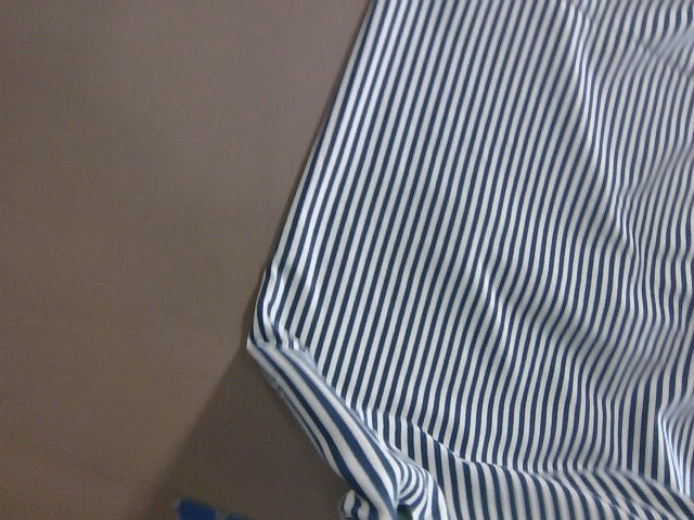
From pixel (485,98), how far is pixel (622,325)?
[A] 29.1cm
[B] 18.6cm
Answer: B
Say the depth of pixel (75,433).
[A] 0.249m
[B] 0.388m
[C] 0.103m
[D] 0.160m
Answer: A
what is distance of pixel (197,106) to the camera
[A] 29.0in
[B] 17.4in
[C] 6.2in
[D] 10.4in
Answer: D
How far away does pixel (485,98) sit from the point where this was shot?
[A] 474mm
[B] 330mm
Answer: B
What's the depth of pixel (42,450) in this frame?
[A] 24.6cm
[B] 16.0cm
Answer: A
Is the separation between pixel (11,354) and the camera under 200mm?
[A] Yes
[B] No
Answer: B
